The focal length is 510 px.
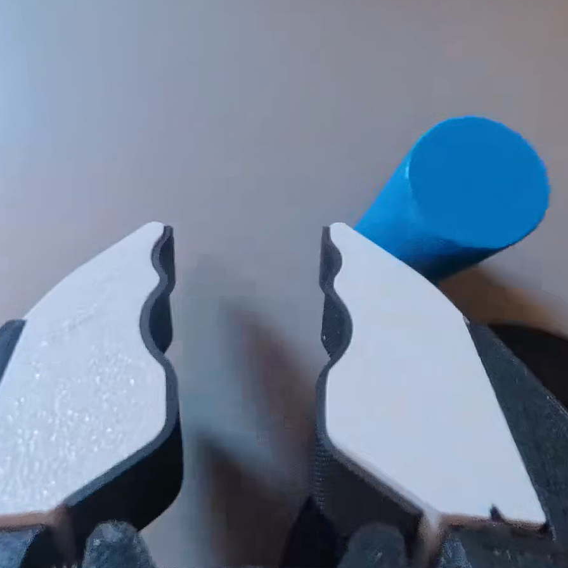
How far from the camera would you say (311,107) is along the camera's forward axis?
17.4cm

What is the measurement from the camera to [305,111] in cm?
17.3

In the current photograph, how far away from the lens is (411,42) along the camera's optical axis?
18.2cm

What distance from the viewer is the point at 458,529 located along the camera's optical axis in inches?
2.56

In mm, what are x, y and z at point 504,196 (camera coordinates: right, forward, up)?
(44, 106, 18)

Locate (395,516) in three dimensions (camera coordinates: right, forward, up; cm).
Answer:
(1.4, 6.8, -3.0)

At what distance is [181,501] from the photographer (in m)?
0.145

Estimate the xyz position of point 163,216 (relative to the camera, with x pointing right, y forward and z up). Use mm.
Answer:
(-39, 161, 22)

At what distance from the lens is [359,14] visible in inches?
7.18

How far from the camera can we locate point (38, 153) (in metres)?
0.161

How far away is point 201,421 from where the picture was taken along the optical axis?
0.493 ft

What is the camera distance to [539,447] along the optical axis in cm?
7.5
